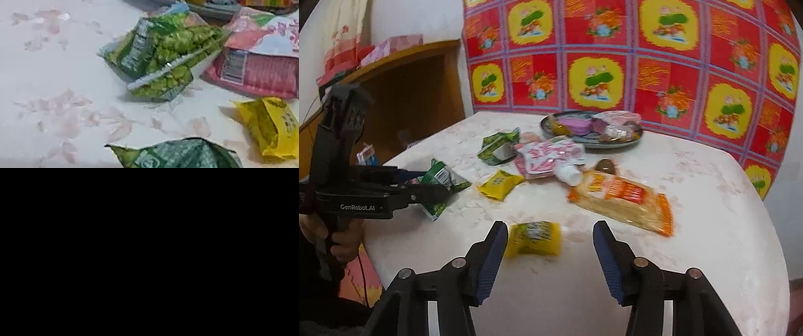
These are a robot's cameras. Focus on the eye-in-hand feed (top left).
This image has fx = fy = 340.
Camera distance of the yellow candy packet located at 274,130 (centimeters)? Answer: 15.8
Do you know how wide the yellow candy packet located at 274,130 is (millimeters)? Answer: 26
